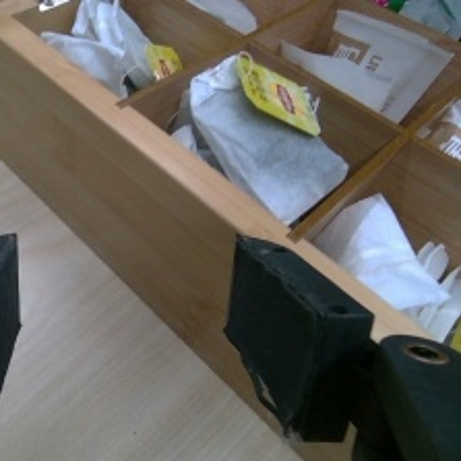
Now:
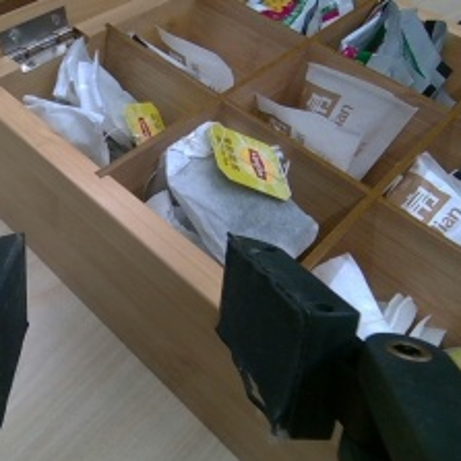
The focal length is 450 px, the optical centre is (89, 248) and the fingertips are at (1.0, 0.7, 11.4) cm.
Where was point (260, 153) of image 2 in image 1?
[288, 89]
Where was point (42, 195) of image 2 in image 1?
[58, 133]
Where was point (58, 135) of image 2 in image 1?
[77, 68]
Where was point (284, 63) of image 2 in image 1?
[311, 9]
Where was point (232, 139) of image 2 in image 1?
[259, 72]
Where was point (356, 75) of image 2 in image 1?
[389, 21]
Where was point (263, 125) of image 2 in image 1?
[290, 66]
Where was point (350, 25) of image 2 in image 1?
out of view
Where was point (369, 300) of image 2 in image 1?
[401, 241]
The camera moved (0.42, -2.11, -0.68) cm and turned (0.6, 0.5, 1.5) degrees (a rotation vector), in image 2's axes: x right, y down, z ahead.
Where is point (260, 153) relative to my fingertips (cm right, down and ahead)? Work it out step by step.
In image 1: (288, 89)
Lens distortion: small
Without the rotation = (288, 89) rotated by (-0.6, -0.5, -1.5) degrees = (278, 90)
Disparity in y = 90 − 153 = -63 px
Pixels from centre = 90 − 248 = -158 px
Depth = (focal length × move down − pixels from centre × move ahead) / disparity = (450 × (-2.11) − (-158) × (-0.68)) / (-63) = (-949.5 − 107.44) / (-63) = -1056.94 / (-63) = 16.8 cm
Right of the camera = (x − centre x) × depth / focal length = (260 − 89) × 16.8 / 450 = 6.4 cm
Down from the camera = (y − centre y) × depth / focal length = (153 − 248) × 16.8 / 450 = -3.5 cm
From the fingertips = (right, down, depth) − fingertips = (6.4, -3.5, 16.8) − (1.0, 0.7, 11.4) = (5.4, -4.2, 5.4) cm
Between the fingers? no
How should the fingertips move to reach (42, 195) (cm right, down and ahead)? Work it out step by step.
In image 1: (58, 133)
Lens distortion: small
Without the rotation = (58, 133) rotated by (-0.6, -0.5, -1.5) degrees = (51, 139)
Disparity in y = 139 − 195 = -56 px
Pixels from centre = 139 − 248 = -109 px
Depth = (focal length × move down − pixels from centre × move ahead) / disparity = (450 × (-2.11) − (-109) × (-0.68)) / (-56) = (-949.5 − 74.12) / (-56) = -1023.62 / (-56) = 18.3 cm
Right of the camera = (x − centre x) × depth / focal length = (42 − 89) × 18.3 / 450 = -1.9 cm
Down from the camera = (y − centre y) × depth / focal length = (195 − 248) × 18.3 / 450 = -2.2 cm
From the fingertips = (right, down, depth) − fingertips = (-1.9, -2.2, 18.3) − (1.0, 0.7, 11.4) = (-2.9, -2.9, 6.9) cm
Between the fingers? no
